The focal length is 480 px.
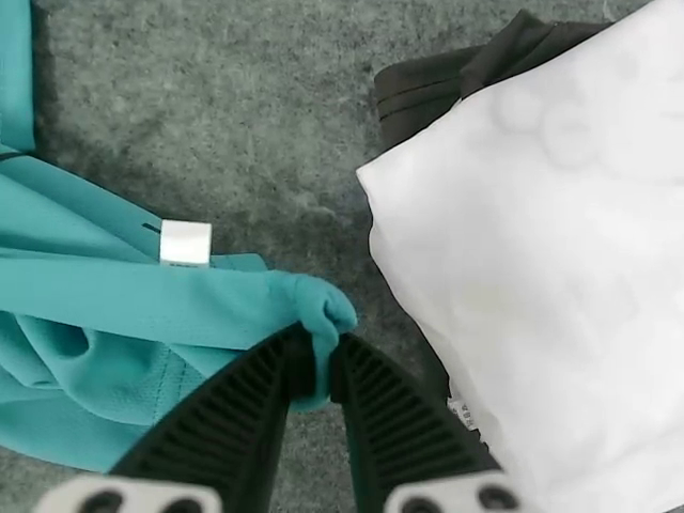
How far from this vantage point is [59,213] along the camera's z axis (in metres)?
0.155

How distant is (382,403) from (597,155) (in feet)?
0.429

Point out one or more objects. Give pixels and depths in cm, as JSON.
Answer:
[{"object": "white shirt", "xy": [556, 236], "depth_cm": 17.2}, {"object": "dark shirt", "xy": [449, 80], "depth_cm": 20.0}]

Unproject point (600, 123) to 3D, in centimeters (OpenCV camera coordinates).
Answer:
(9.4, -4.6, 17.5)

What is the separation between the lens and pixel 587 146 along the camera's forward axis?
6.89 inches

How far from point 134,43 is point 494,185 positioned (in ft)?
0.493

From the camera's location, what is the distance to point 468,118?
17.4 cm

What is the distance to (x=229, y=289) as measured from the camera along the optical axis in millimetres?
140

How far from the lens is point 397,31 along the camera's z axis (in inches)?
8.10

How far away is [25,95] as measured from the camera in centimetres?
18.3

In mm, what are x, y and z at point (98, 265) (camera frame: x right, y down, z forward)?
(-68, 4, 138)

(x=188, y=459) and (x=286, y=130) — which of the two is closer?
(x=188, y=459)

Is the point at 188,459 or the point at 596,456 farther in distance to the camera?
the point at 596,456

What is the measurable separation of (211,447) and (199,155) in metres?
0.134

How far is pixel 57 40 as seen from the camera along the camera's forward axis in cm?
19.1

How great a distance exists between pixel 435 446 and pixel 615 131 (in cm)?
14.4

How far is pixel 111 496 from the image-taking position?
0.071 metres
